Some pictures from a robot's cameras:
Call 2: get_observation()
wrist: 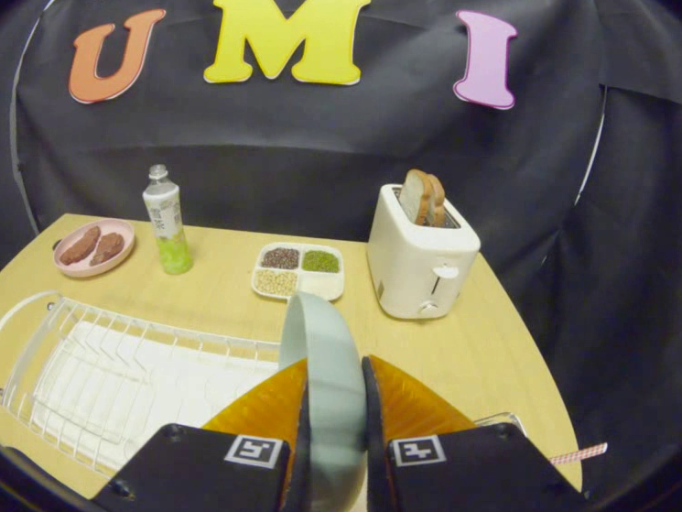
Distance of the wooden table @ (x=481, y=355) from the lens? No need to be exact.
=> 41 cm
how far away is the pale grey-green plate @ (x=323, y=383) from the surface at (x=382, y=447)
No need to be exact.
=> 5 cm
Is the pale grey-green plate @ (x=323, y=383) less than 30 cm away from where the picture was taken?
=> yes
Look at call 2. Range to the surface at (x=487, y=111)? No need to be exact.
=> 57 cm
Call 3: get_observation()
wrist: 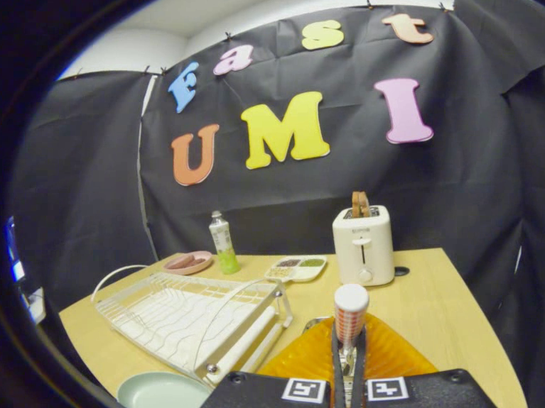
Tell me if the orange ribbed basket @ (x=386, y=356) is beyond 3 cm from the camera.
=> yes
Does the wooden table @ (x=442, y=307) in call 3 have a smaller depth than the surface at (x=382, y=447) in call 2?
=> no
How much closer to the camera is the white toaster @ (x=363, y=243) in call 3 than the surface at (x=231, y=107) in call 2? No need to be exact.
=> 13 cm
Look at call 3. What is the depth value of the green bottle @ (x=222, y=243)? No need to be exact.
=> 68 cm
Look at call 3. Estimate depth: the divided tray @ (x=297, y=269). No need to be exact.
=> 61 cm
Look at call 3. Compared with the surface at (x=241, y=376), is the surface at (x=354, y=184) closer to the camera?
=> no
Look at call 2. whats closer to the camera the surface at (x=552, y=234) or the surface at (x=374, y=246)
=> the surface at (x=374, y=246)
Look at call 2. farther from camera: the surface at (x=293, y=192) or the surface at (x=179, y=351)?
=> the surface at (x=293, y=192)
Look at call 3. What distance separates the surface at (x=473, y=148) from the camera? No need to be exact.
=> 54 cm
